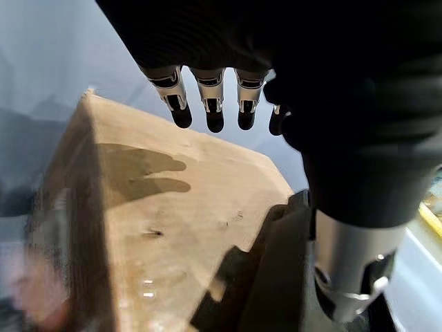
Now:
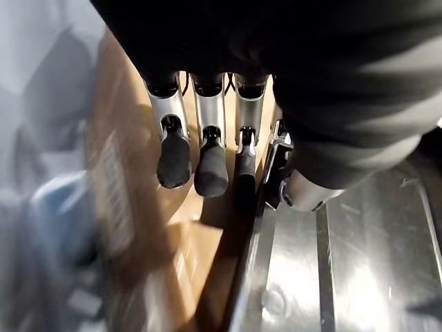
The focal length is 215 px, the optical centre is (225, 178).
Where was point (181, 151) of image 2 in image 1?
moved
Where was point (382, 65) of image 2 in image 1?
moved
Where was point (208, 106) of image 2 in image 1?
moved
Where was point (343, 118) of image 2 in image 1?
on the gripper
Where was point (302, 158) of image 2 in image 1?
on the gripper
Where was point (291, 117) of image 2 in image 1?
on the gripper
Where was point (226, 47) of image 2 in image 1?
on the gripper
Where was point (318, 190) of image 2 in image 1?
on the gripper
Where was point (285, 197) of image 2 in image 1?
on the gripper
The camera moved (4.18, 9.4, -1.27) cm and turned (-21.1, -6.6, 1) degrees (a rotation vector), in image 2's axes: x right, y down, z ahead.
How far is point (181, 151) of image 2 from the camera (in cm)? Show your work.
In image 1: it moved, so can't triangulate
Depth: about 11.7 cm
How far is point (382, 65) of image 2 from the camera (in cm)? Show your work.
In image 1: it moved, so can't triangulate
Depth: about 4.3 cm
